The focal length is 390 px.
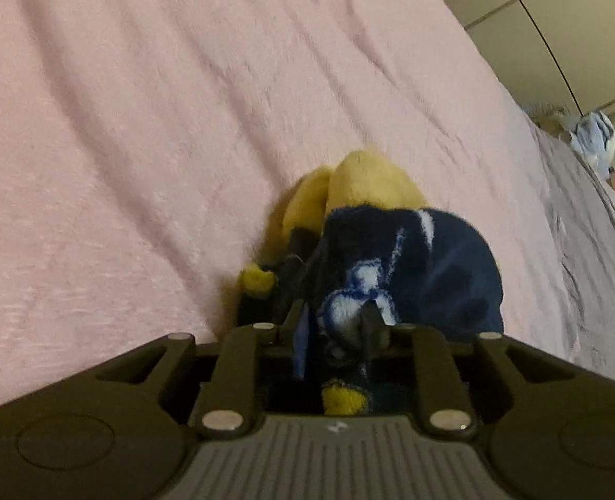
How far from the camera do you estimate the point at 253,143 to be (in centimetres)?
22.9

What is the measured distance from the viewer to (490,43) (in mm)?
1610

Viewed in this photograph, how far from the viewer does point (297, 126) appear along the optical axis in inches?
10.21

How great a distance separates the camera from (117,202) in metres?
0.158

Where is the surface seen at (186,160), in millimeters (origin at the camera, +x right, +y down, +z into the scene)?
(-64, -46, 193)

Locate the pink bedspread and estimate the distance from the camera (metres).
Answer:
[111, 117], 0.167 metres

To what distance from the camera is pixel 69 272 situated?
13.5cm

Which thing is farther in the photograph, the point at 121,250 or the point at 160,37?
the point at 160,37

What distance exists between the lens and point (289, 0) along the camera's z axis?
0.292m

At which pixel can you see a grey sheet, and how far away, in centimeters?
(601, 242), 84.0 centimeters

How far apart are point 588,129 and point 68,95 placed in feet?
6.539

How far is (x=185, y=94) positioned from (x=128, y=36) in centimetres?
5.2

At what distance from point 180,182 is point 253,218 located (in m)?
0.047

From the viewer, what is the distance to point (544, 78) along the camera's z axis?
1666 mm

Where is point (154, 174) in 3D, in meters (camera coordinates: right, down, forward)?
(-0.076, -0.036, 0.176)

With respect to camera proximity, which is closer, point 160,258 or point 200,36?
point 160,258

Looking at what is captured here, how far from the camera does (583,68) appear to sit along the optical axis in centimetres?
153.0

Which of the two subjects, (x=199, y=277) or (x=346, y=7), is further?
(x=346, y=7)

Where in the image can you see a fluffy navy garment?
(429,268)

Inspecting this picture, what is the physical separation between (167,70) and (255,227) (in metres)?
0.107
